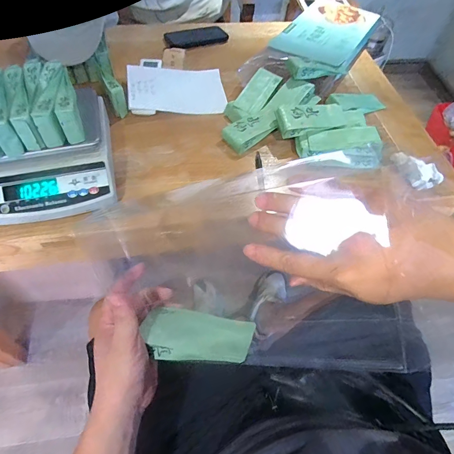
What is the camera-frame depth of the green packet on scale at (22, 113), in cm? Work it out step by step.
Edge pixels: (8, 67), (32, 151)
Real size across the line of sight ≈ 13.9 cm
Apparent size = √((32 - 8)² + (151 - 67)²) = 87 px
Focal length ≈ 330 px
Depth = focal length × real size / apparent size = 330 × 13.9 / 87 = 52.7 cm
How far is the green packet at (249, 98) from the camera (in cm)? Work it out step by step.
Edge pixels: (274, 74), (230, 122)
Real size across the line of sight ≈ 14.0 cm
Apparent size = √((274 - 230)² + (122 - 74)²) = 65 px
Depth = focal length × real size / apparent size = 330 × 14.0 / 65 = 71.1 cm
